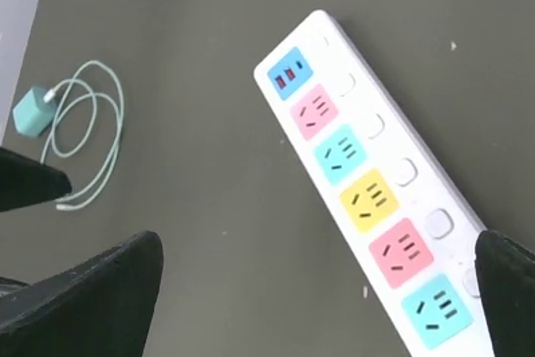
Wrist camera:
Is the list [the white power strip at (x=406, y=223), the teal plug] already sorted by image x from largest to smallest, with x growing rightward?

yes

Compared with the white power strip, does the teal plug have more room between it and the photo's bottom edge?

yes

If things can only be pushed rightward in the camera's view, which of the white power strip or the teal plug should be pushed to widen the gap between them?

the white power strip

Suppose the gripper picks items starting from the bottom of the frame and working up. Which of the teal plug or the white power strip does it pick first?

the white power strip

